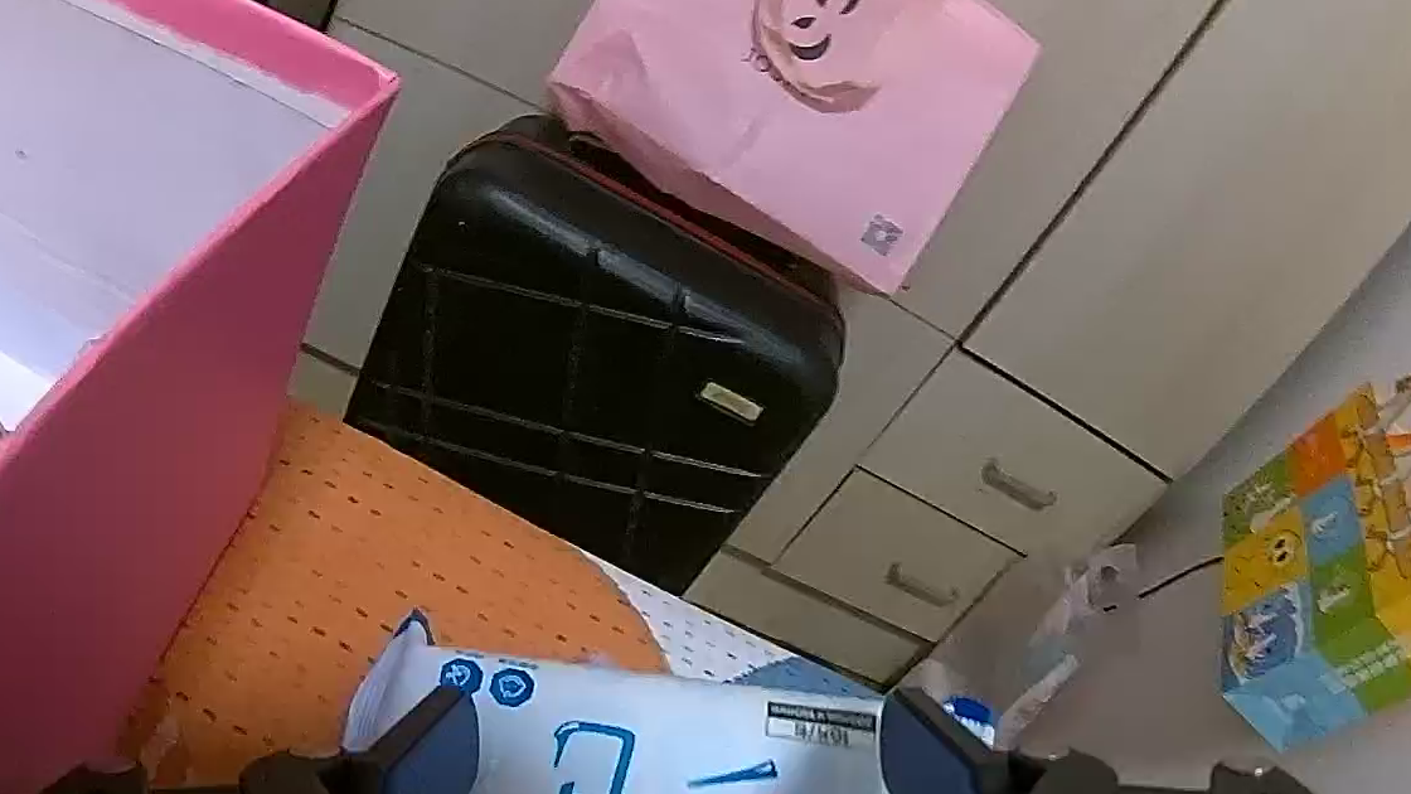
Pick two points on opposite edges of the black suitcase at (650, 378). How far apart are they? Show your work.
True size ≈ 34.1 cm
Opposite edges: (408, 248), (791, 454)
Size in pixels = √((791 - 408)² + (454 - 248)²) = 435 px
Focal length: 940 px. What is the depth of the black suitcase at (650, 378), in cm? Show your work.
Distance = focal length × true size / size in pixels = 940 × 34.1 / 435 = 73.7 cm
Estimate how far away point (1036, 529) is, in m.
1.070
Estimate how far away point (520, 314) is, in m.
0.697
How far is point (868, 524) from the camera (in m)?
1.096
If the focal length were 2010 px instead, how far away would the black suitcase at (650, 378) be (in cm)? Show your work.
Distance = focal length × true size / size in pixels = 2010 × 34.1 / 435 = 157.6 cm
